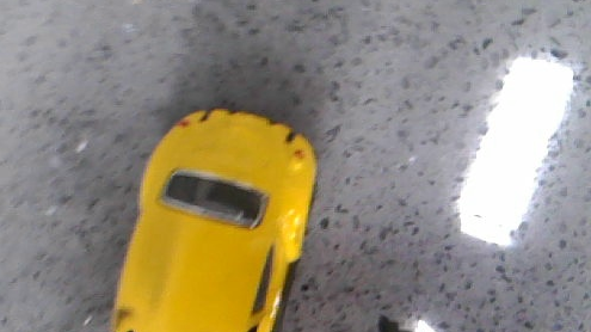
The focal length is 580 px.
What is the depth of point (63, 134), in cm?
18.3
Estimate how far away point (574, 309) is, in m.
0.160
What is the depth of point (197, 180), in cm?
14.4
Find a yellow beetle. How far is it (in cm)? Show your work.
Pixel: (227, 188)
Edge pixels: (122, 272), (280, 310)
Span in pixels = √((280 − 122)² + (310 − 272)²) = 163 px
Actual span ≈ 4.2 cm
Distance from the camera = focal length × actual span / span in pixels = 580 × 4.2 / 163 = 14.9 cm
